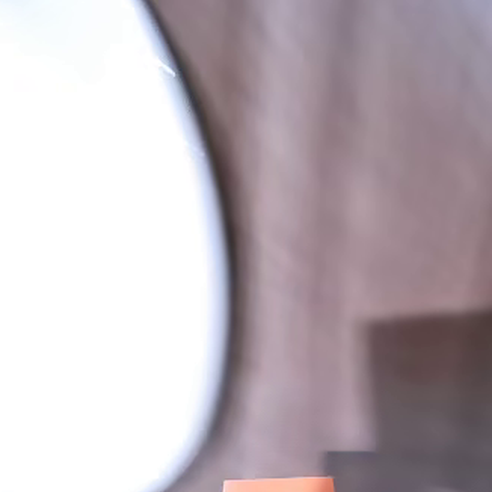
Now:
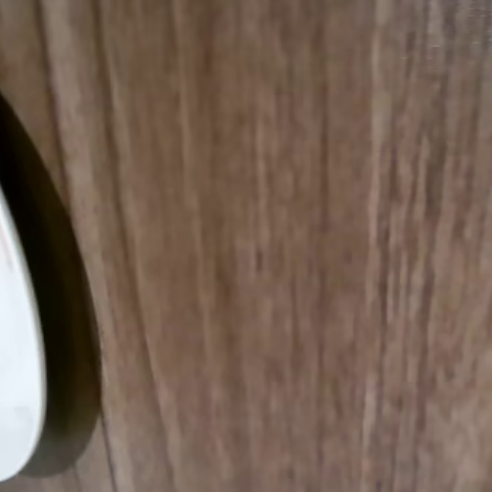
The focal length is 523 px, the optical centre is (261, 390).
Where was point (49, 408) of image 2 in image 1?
hidden
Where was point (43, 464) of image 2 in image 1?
hidden
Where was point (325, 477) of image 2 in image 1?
out of view
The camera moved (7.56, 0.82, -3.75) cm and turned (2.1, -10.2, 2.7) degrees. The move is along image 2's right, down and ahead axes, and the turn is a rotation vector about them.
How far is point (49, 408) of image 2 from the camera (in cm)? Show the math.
In image 1: hidden, so can't triangulate
Depth: about 21.8 cm
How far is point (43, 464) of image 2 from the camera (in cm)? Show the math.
In image 1: hidden, so can't triangulate
Depth: about 23.8 cm
